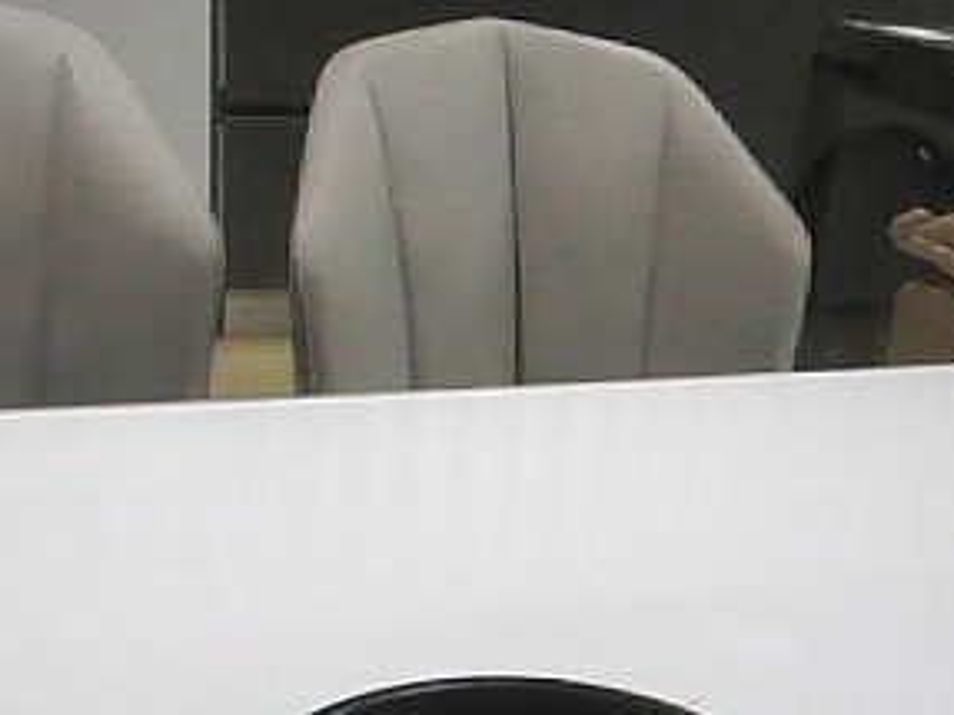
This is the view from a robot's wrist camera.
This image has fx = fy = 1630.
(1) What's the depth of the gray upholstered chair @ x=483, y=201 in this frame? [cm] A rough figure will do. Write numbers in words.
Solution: one hundred forty-two centimetres
